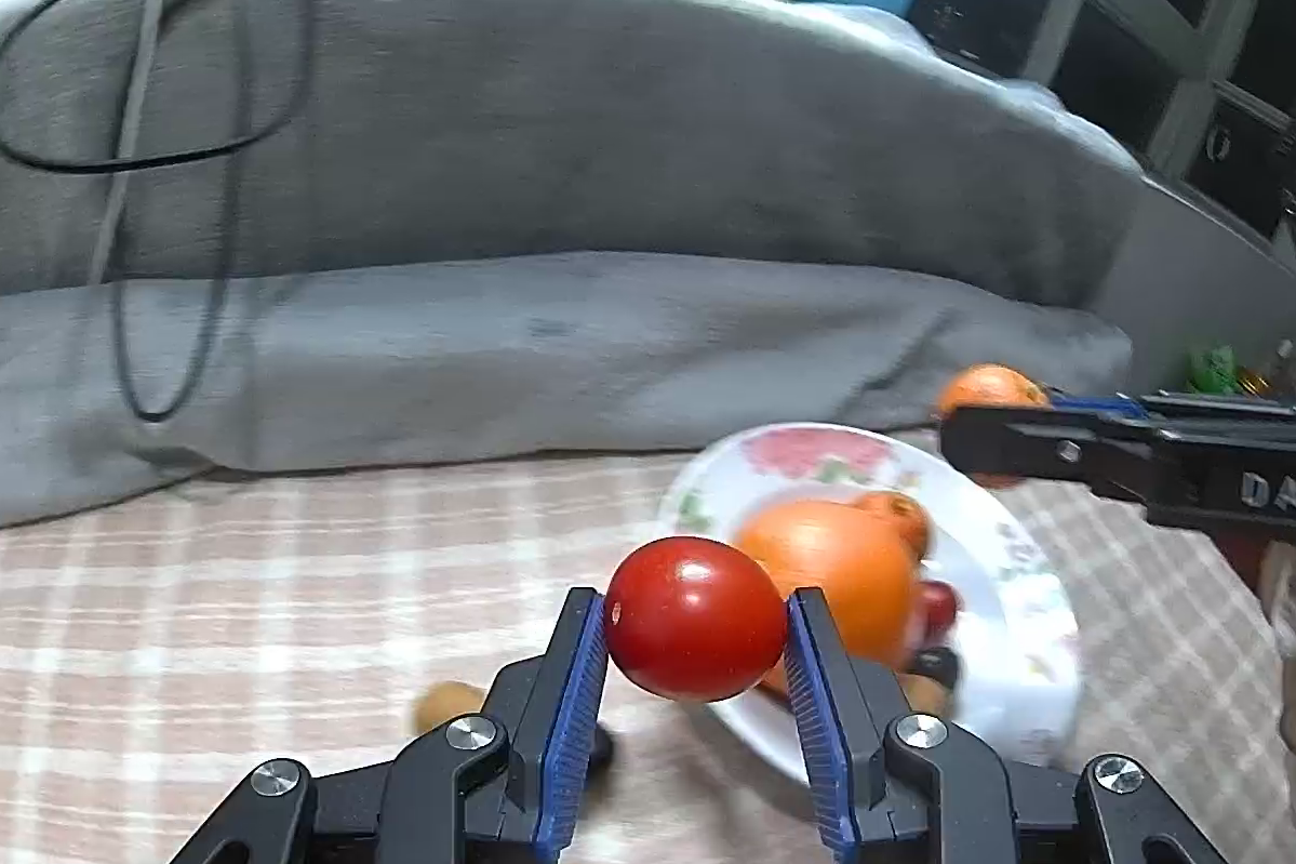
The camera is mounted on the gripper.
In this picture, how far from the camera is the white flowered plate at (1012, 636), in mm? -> 250 mm
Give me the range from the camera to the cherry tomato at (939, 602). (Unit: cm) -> 24.5 cm
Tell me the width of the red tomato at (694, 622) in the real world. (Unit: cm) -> 3.2 cm
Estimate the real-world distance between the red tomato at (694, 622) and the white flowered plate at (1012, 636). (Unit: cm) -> 20.4 cm
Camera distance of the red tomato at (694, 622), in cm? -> 10.6 cm
